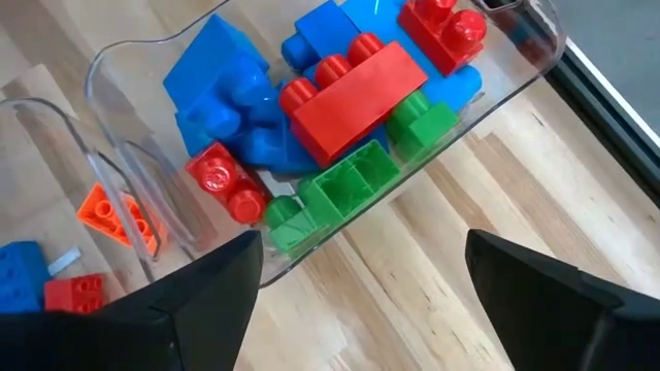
Question: Picture the gripper moving 10 cm forward the way it points: would its fingertips end up past the small blue block at pixel (326, 34)? Format: JSON
Answer: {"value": false}

Question: Which side is the small orange block at pixel (97, 214) on compared to the green block at pixel (418, 124) in the image, right or left? Format: JSON
Answer: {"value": "left"}

Question: Which horizontal direction does the small orange block at pixel (97, 214) take toward the red block at pixel (367, 81) in this image, right or left? Format: JSON
Answer: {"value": "right"}

Question: Hey, the place where the small orange block at pixel (97, 214) is: how would the small blue block at pixel (326, 34) have to move to get there, in the camera's left/right, up/down and forward/back? I need it in cm. Positive means right and down and forward. Format: JSON
Answer: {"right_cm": -17.9, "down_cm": 14.5, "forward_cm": -1.1}

Question: Would the fingertips undershoot the red block at pixel (367, 81) if the gripper advanced 8 cm? Format: JSON
Answer: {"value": true}

Question: In the image, which vertical direction moves the gripper away from the red block at pixel (367, 81)? Format: JSON
Answer: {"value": "down"}

Question: To get the small orange block at pixel (97, 214) onto the green block at pixel (418, 124), is the required image direction down or up? Format: JSON
Answer: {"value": "up"}

